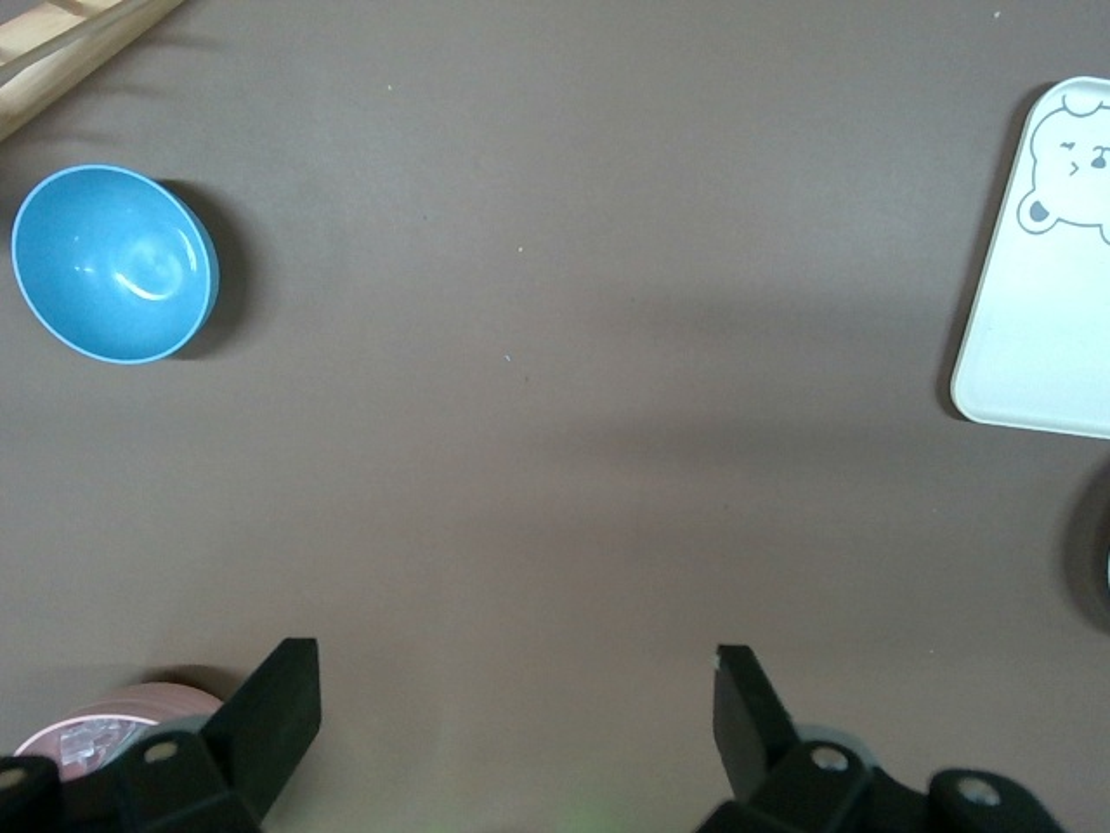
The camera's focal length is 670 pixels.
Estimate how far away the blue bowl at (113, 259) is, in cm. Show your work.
Real span ≈ 12.8 cm
Edges: (48, 327), (176, 200)
Apparent span = √((176 − 48)² + (327 − 200)²) = 180 px
Depth = focal length × real span ÷ apparent span = 670 × 12.8 ÷ 180 = 47.6 cm
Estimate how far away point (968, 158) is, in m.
0.515
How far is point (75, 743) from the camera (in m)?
0.554
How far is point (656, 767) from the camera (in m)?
0.643
